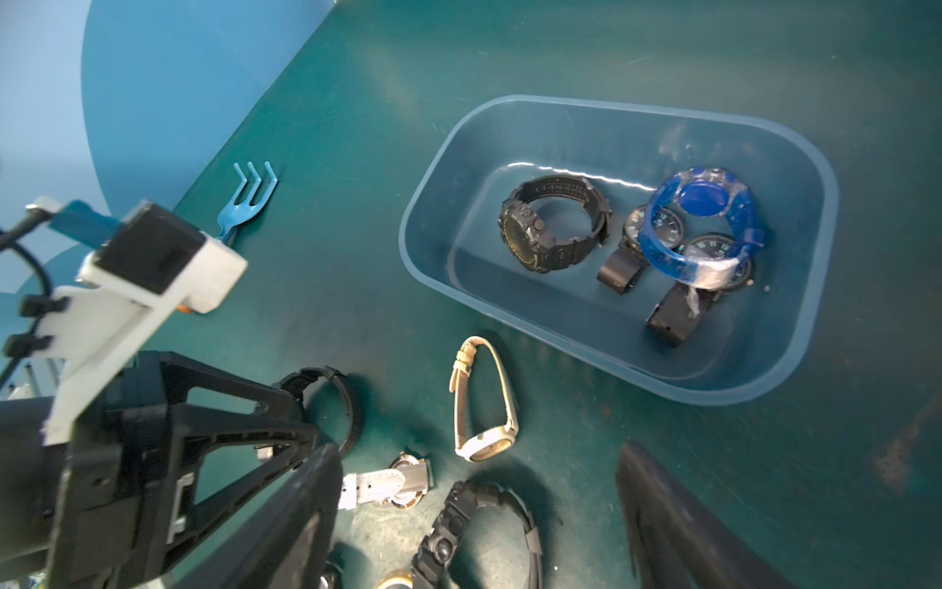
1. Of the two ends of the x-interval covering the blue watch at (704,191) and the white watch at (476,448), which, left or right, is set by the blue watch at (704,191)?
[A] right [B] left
A
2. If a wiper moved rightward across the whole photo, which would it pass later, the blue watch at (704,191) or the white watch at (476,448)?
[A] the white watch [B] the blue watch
B
